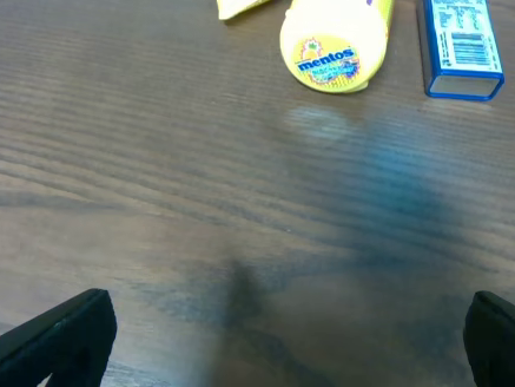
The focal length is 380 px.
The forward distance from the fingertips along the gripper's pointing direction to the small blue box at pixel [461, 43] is 16 cm.
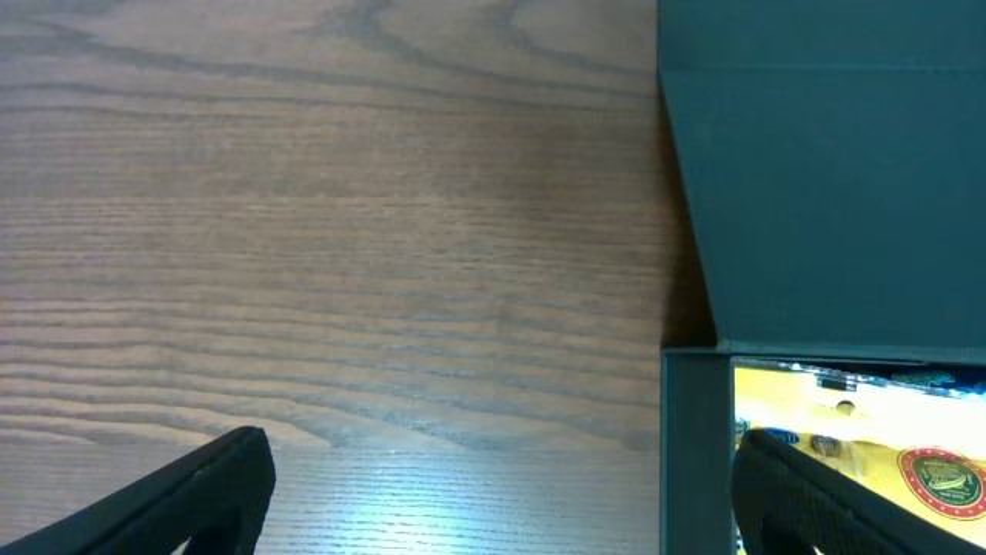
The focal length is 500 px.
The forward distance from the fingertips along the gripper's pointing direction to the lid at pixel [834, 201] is 16 cm.
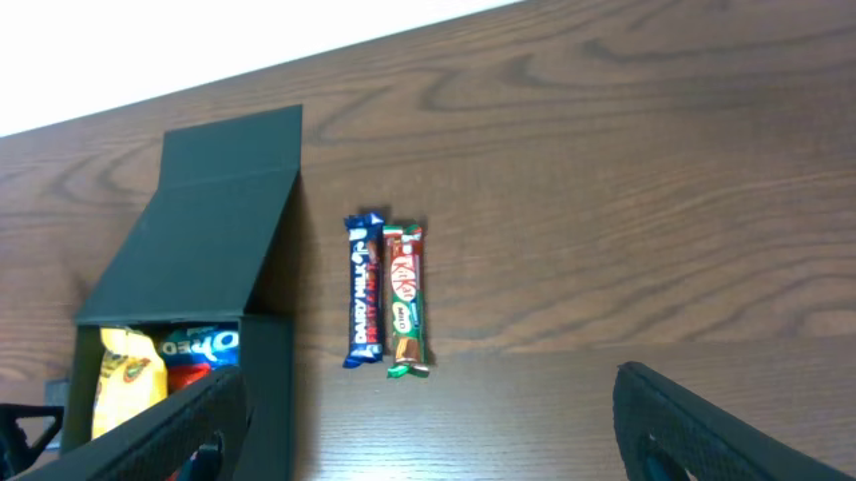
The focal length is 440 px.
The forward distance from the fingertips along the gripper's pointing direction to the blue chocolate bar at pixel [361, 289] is 28 cm.
